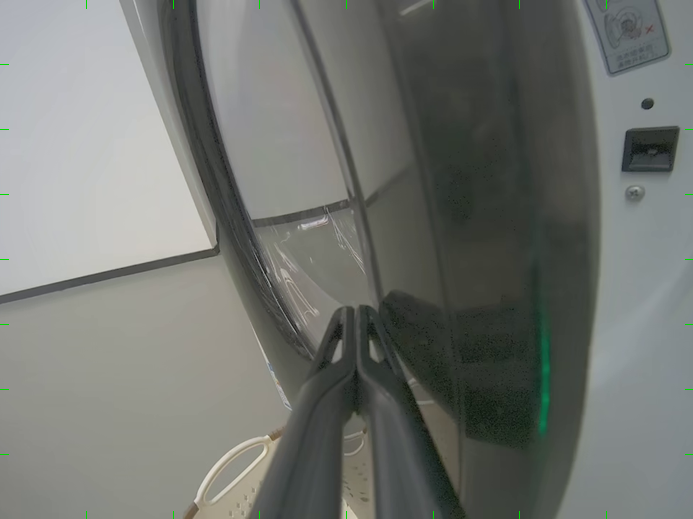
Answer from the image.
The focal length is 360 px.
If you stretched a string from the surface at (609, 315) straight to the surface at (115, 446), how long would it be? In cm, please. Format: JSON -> {"answer_cm": 81.5}
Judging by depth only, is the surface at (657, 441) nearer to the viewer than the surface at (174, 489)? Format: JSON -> {"answer": true}
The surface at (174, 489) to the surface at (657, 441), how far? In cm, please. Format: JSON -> {"answer_cm": 64.1}
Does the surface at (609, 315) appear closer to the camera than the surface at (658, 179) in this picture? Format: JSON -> {"answer": false}
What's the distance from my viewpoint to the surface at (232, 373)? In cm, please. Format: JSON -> {"answer_cm": 79.4}
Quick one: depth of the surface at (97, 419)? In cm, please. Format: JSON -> {"answer_cm": 73.4}
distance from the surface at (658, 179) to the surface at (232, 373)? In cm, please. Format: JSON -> {"answer_cm": 80.5}
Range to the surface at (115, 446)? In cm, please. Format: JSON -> {"answer_cm": 66.0}
